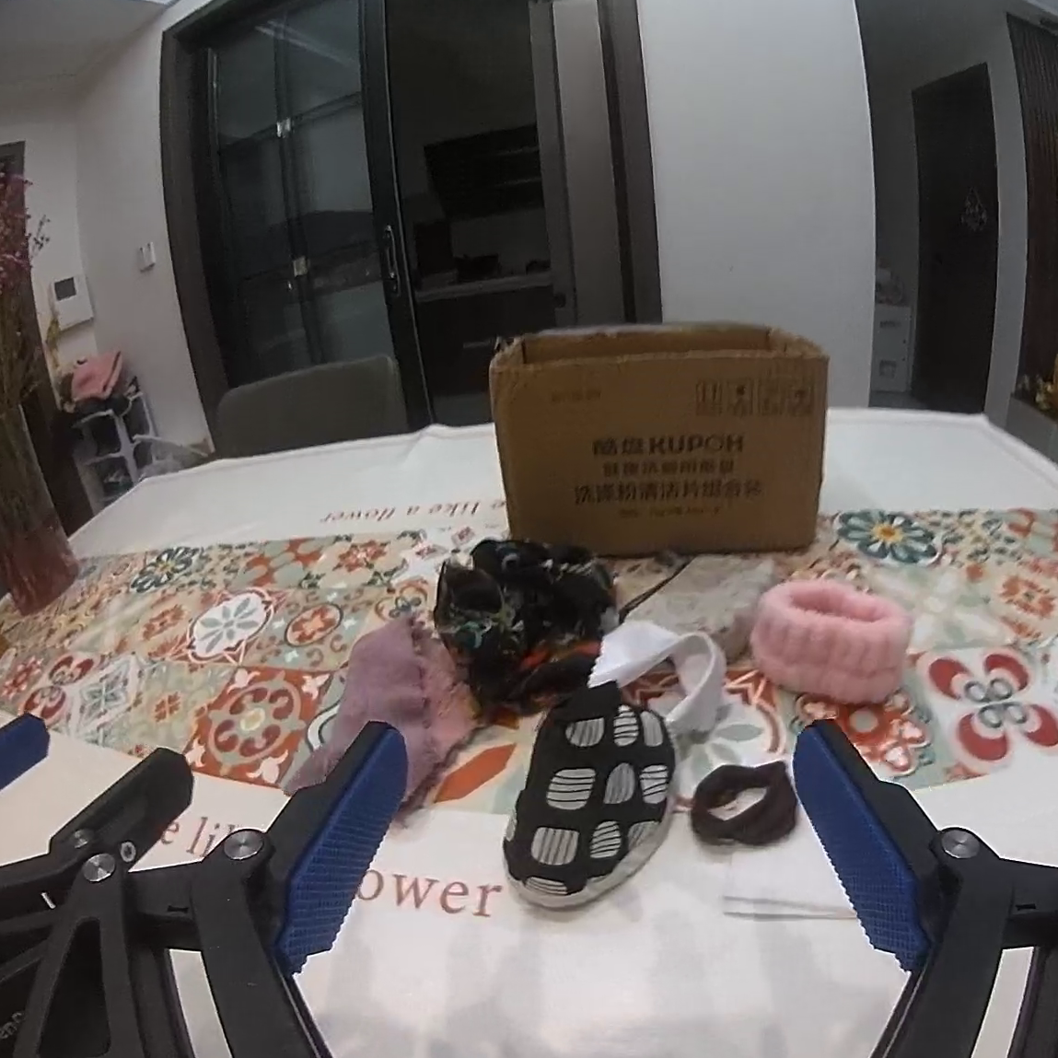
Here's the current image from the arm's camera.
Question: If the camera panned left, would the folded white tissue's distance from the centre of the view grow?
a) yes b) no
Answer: a

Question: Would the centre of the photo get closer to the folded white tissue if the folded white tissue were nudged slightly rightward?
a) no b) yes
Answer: a

